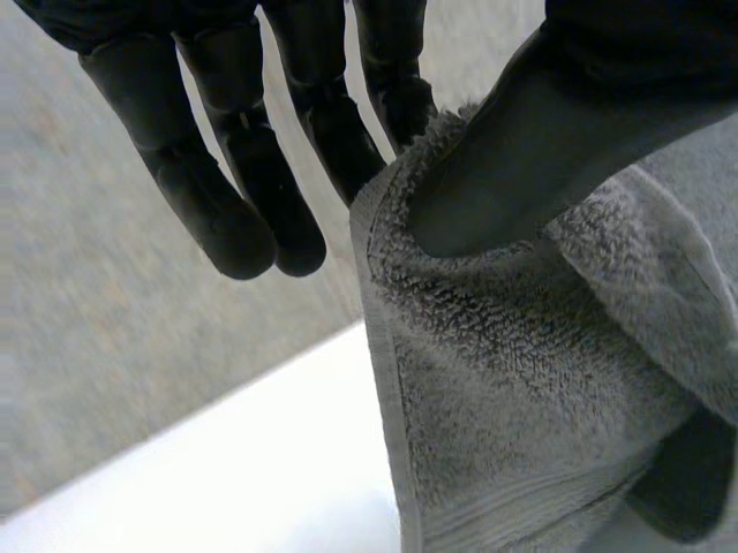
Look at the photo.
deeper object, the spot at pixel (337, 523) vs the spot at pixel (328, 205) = spot at pixel (328, 205)
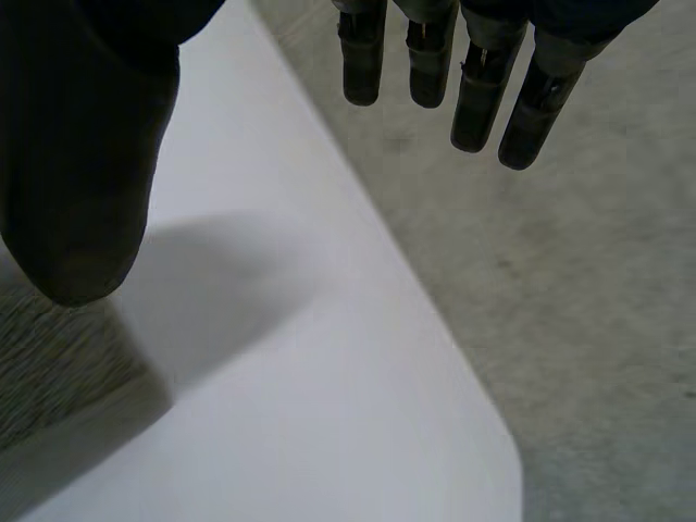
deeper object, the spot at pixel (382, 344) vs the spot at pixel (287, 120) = spot at pixel (287, 120)
